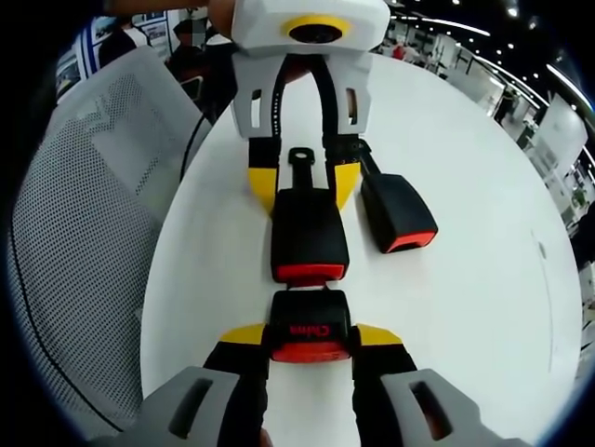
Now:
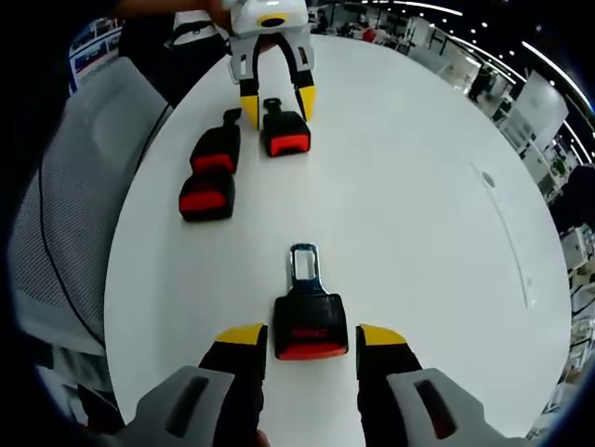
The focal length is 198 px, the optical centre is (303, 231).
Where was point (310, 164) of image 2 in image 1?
[421, 262]
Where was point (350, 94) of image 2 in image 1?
[429, 142]
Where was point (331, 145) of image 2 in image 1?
hidden
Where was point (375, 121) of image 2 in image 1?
[462, 188]
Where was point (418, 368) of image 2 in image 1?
on the gripper
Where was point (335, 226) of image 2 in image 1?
[443, 345]
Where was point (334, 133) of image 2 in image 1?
[435, 209]
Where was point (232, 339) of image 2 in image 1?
on the gripper
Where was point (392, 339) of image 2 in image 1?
on the gripper
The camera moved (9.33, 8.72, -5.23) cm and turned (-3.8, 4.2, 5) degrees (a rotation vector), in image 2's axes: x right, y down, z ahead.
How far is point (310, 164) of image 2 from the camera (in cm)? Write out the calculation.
In image 1: (421, 262)
Lens distortion: too large to triangulate
Depth ≈ 22.2 cm
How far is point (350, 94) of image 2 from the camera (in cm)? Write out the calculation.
In image 1: (429, 142)
Lens distortion: too large to triangulate
Depth ≈ 32.8 cm
